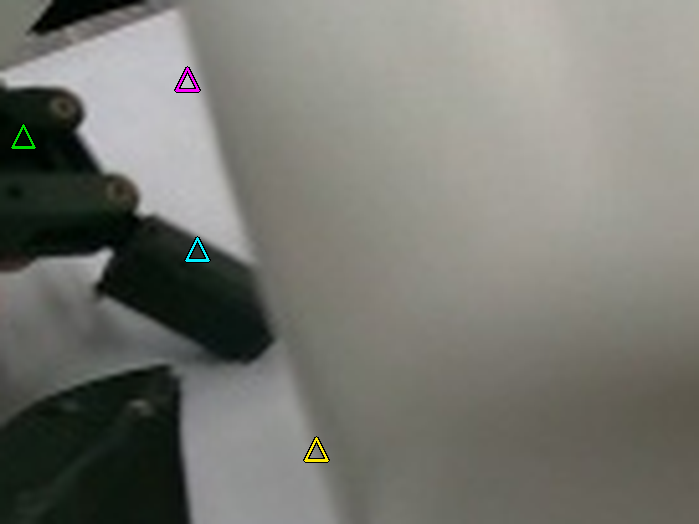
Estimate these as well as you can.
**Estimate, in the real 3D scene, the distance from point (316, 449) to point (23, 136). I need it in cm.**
Just about 9.1 cm.

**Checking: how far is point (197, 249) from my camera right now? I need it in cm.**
I'd say 27.0 cm.

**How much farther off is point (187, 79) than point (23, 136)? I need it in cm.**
My estimate is 10.5 cm.

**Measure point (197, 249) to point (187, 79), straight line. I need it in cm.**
Roughly 10.6 cm.

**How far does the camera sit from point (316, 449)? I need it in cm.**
It's about 25.8 cm away.

